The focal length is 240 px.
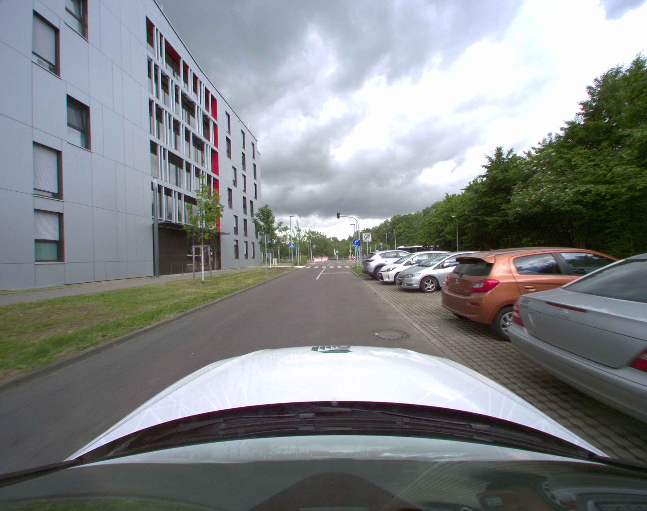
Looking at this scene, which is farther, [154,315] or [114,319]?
[154,315]

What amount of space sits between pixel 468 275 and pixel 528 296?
72.3 inches

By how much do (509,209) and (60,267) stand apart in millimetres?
22089

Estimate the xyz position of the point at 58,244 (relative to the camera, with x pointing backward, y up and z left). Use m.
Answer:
(-11.08, 0.41, 12.34)

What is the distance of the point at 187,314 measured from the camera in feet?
21.1

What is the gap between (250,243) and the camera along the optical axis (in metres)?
31.9

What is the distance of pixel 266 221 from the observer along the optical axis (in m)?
23.7

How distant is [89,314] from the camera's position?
5538 mm

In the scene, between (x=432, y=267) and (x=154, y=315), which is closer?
(x=154, y=315)

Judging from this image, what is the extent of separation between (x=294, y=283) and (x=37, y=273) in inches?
427

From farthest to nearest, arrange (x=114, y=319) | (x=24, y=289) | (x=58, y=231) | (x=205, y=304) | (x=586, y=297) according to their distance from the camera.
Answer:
(x=58, y=231), (x=24, y=289), (x=205, y=304), (x=114, y=319), (x=586, y=297)

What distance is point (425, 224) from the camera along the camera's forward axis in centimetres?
2405

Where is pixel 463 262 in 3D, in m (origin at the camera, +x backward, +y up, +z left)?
(-4.82, -0.17, -2.70)

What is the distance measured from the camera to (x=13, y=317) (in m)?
4.80

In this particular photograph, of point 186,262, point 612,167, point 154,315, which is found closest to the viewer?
point 154,315

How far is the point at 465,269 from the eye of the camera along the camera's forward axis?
15.3 feet

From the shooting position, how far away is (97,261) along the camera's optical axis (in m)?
12.5

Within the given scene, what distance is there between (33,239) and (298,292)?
11101mm

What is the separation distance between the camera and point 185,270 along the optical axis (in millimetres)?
18752

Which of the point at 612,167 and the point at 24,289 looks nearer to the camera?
the point at 612,167

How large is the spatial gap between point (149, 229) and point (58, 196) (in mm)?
4872

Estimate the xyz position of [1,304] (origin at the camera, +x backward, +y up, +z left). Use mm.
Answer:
(-5712, -1174, 7709)

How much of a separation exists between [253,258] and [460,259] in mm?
31219
